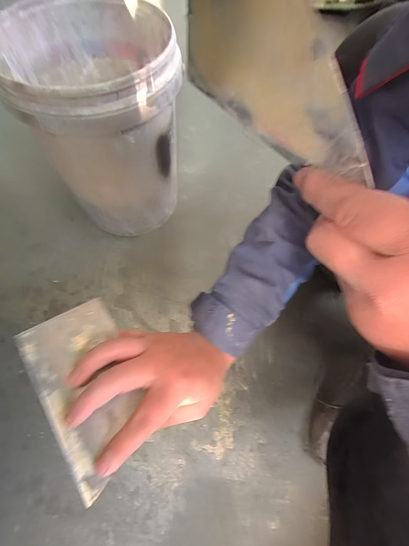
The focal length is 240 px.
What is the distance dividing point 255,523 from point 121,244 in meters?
0.661

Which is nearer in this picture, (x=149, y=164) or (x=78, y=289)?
(x=149, y=164)

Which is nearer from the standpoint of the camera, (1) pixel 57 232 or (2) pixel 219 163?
(1) pixel 57 232

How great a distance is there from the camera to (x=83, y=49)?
0.543m

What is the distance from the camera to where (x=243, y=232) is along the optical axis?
2.153ft

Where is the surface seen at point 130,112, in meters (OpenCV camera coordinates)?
(-0.112, -0.238, 0.370)

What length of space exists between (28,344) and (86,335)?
0.158ft

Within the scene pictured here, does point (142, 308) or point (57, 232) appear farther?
point (57, 232)

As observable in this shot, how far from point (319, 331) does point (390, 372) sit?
0.471 metres

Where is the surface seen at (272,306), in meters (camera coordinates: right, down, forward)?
(0.076, 0.040, 0.267)

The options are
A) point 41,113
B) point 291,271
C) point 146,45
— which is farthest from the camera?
point 146,45

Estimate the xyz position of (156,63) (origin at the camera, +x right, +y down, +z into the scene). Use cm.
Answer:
(-7.1, -29.9, 36.3)

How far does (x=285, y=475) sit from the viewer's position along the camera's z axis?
0.426m

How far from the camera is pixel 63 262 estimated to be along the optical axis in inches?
24.28

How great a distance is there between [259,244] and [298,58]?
0.194 metres

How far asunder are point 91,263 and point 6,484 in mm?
471

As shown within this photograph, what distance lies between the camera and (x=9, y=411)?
1.480 feet

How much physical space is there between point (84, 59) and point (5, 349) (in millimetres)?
671

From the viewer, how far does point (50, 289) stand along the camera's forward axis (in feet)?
1.881

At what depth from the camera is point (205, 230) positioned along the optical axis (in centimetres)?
66.3

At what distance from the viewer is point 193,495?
40.7cm

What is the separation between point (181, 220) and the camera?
0.670 m

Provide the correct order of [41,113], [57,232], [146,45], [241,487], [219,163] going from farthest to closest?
1. [219,163]
2. [57,232]
3. [146,45]
4. [241,487]
5. [41,113]
